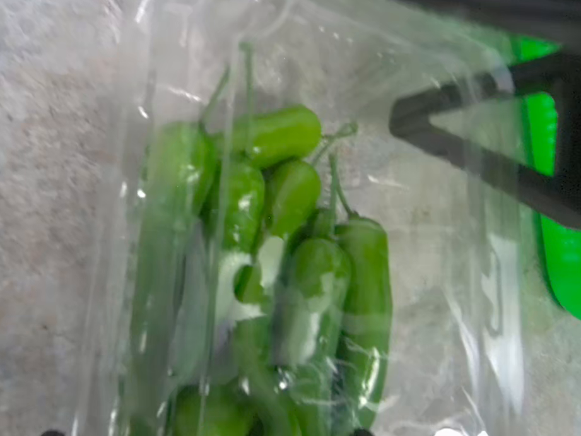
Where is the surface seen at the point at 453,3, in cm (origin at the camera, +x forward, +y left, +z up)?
(10.2, -3.5, 4.5)

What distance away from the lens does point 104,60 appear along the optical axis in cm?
14.1

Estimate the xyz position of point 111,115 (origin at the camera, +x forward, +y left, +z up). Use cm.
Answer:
(14.1, 6.4, 3.4)

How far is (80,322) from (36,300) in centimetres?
1.5

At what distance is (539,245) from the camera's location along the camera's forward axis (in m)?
0.297

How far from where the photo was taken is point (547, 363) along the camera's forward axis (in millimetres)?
288

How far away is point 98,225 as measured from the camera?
135 mm

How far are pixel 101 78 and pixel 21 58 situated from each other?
0.087 ft

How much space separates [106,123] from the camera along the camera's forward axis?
139 mm

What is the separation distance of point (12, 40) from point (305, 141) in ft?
0.345

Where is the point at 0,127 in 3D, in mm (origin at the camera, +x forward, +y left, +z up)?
(119, 92, 27)

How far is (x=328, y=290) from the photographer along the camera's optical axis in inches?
5.36

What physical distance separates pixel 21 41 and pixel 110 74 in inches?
1.18

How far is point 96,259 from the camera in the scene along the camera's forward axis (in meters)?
0.133

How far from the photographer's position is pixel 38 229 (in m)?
0.123

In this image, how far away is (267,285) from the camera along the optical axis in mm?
133
